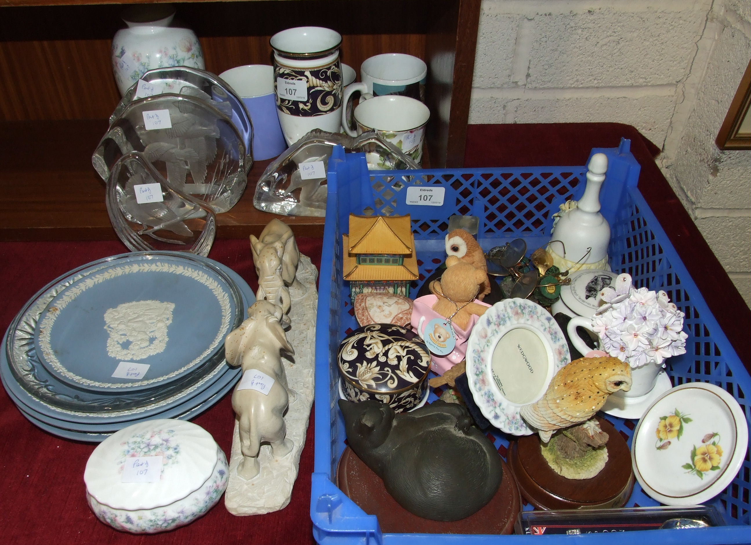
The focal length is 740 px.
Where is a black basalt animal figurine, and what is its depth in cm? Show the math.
Pixel: (426, 457)
Edges: (339, 406), (495, 493)
Apparent size = sqrt((495 - 339)**2 + (493 - 406)**2) = 179 px
Physical size ~ 14.3 cm
Depth = focal length * physical size / apparent size = 740 * 14.3 / 179 = 59.1 cm
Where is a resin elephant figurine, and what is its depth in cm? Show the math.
Pixel: (261, 384)
Edges: (255, 476), (262, 300)
Apparent size = sqrt((262 - 255)**2 + (476 - 300)**2) = 176 px
Physical size ~ 14.9 cm
Depth = focal length * physical size / apparent size = 740 * 14.9 / 176 = 62.6 cm
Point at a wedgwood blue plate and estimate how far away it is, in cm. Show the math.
Pixel: (105, 435)
Edges: (34, 425), (231, 389)
Apparent size = sqrt((231 - 34)**2 + (425 - 389)**2) = 200 px
Physical size ~ 17.4 cm
Depth = focal length * physical size / apparent size = 740 * 17.4 / 200 = 64.4 cm
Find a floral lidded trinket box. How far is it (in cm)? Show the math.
Pixel: (155, 476)
Edges: (86, 492), (226, 459)
Apparent size = sqrt((226 - 86)**2 + (492 - 459)**2) = 144 px
Physical size ~ 11.7 cm
Depth = focal length * physical size / apparent size = 740 * 11.7 / 144 = 60.1 cm
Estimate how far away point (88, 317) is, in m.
0.743
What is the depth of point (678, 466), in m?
0.603
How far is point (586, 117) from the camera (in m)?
1.073
